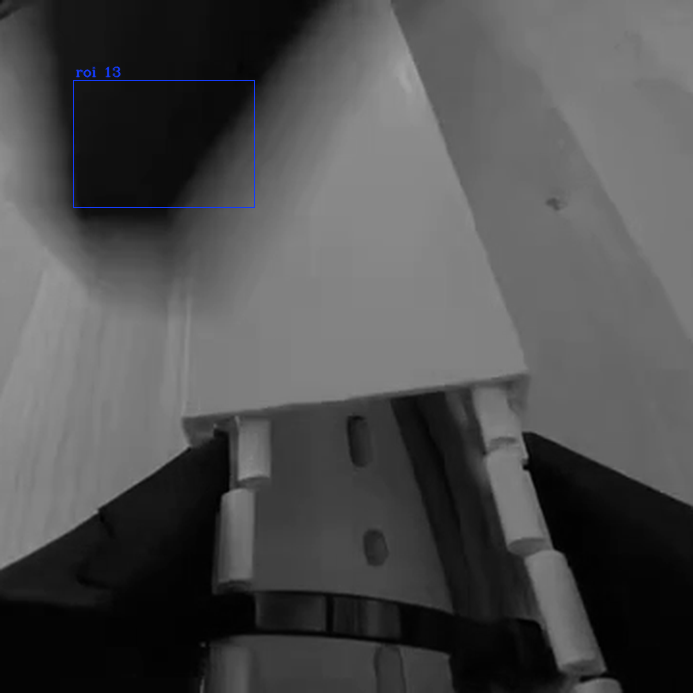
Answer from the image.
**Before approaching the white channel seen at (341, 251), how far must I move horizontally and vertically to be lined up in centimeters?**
left: 0.7 cm, up: 3.3 cm

